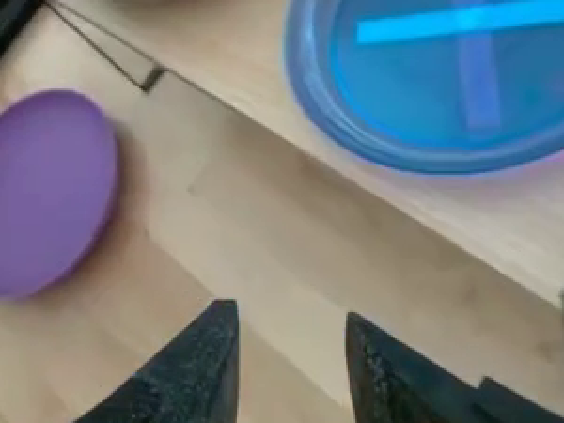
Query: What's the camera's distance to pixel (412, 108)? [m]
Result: 0.257 meters
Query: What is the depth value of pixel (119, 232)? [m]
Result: 0.484 meters
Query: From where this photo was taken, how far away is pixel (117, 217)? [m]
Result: 0.490 meters
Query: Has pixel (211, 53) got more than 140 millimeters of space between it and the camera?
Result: yes
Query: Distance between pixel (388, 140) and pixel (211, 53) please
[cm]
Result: 11.3 centimeters
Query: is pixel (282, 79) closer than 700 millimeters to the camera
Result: yes
